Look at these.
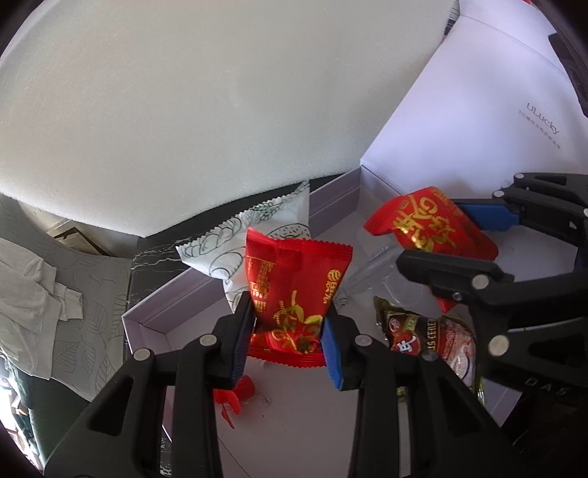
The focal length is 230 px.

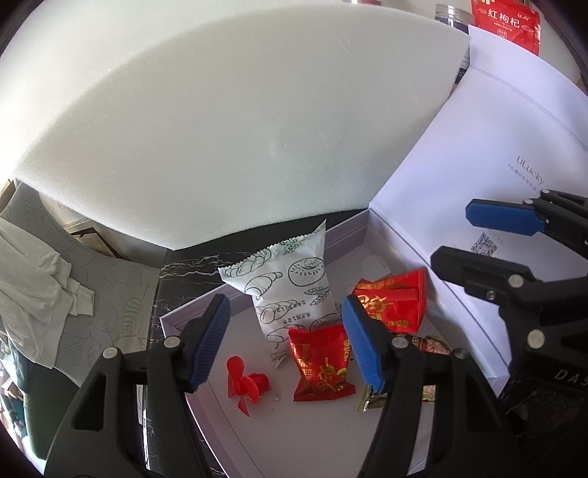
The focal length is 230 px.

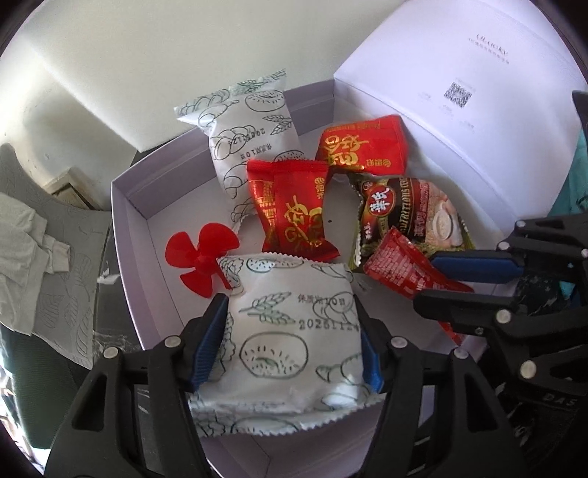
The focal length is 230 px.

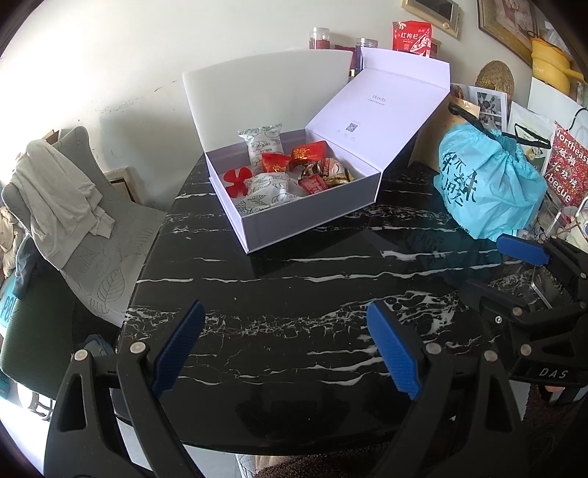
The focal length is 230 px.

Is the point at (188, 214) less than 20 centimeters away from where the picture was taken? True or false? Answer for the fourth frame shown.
False

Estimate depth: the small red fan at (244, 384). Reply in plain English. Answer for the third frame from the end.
The image puts the small red fan at (244, 384) at a depth of 14.5 centimeters.

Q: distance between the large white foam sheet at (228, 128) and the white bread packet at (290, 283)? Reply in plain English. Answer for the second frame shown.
The distance of the large white foam sheet at (228, 128) from the white bread packet at (290, 283) is about 11.5 centimeters.

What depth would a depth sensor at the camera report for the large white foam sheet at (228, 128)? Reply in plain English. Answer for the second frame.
Measured from the camera, the large white foam sheet at (228, 128) is 13.7 centimeters away.

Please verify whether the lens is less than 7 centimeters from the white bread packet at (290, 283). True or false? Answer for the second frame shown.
False

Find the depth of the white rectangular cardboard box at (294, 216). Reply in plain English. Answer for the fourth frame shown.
The camera sees the white rectangular cardboard box at (294, 216) at a depth of 28.2 centimeters.

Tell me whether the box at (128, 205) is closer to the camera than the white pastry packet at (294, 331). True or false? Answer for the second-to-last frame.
False

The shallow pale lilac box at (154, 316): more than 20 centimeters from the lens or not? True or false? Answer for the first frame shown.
False

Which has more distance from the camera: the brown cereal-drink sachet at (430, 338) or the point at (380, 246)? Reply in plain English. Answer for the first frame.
Between the point at (380, 246) and the brown cereal-drink sachet at (430, 338), the object deeper in the scene is the point at (380, 246).

